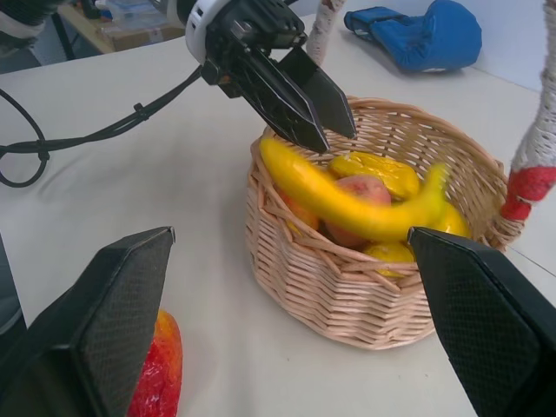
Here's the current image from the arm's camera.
closer one (the spot at (27, 216), the spot at (315, 90)): the spot at (315, 90)
point-to-point distance the spot at (522, 280)–the spot at (27, 216): 38 cm
the spot at (317, 309) distance from the spot at (346, 175): 13 cm
the spot at (271, 274) distance from the spot at (135, 294): 18 cm
